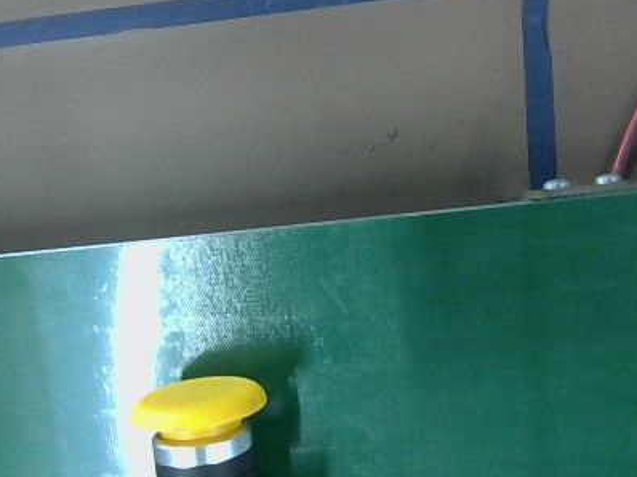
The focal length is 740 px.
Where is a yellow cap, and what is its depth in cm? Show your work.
Position in the image: (200, 407)
Edges: (133, 413), (262, 405)
Size in pixels = √((262 - 133)² + (413 - 405)²) = 129 px
True size ≈ 3.8 cm
Distance from the camera = focal length × true size / size in pixels = 740 × 3.8 / 129 = 21.8 cm
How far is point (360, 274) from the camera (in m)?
0.224
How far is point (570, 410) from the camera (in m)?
0.219
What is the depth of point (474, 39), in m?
0.278
